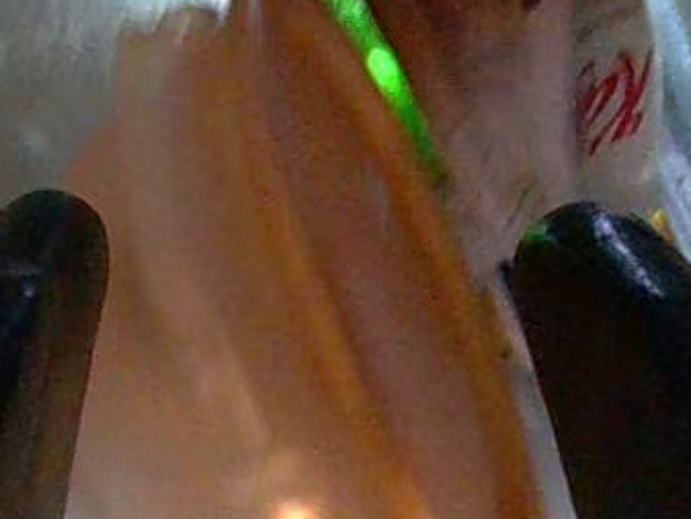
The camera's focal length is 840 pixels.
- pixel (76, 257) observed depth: 8 cm.
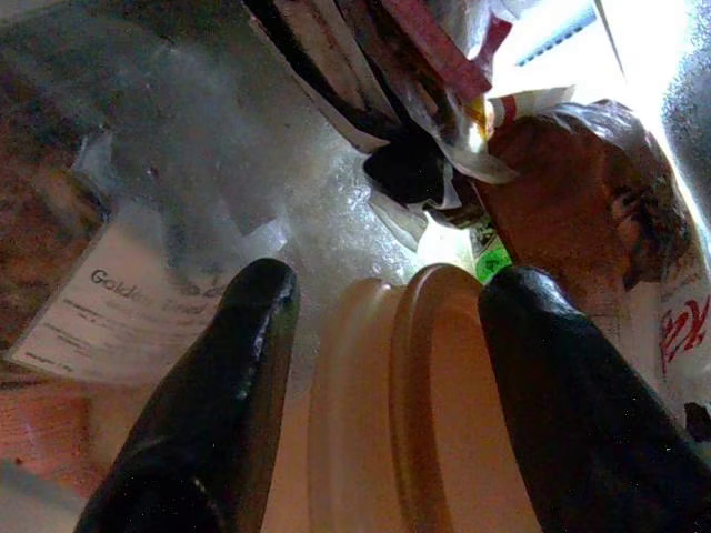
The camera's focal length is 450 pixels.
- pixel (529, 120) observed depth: 22 cm.
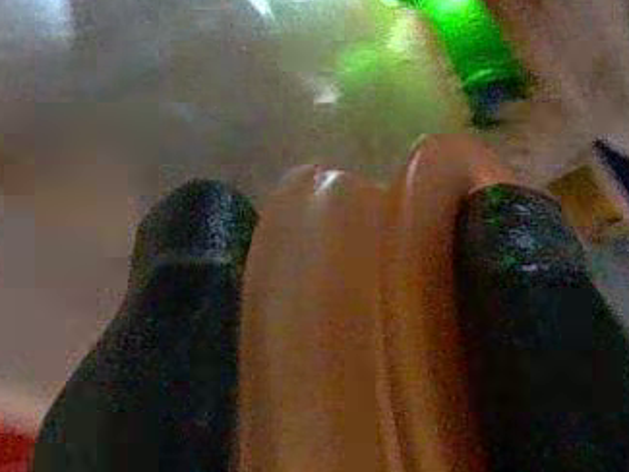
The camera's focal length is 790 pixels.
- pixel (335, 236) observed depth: 8 cm.
